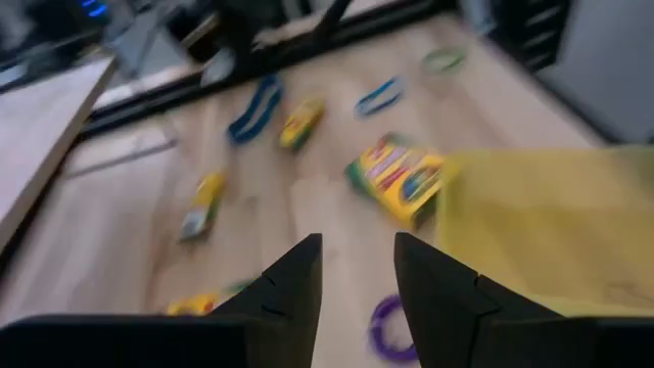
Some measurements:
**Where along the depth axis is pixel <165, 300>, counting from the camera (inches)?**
approximately 13.6 in

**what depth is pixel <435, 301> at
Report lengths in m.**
approximately 0.075 m

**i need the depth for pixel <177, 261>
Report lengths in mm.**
approximately 376 mm

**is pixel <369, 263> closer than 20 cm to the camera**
nope

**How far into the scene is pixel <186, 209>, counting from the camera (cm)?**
approximately 42.9 cm

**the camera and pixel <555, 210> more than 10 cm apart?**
yep

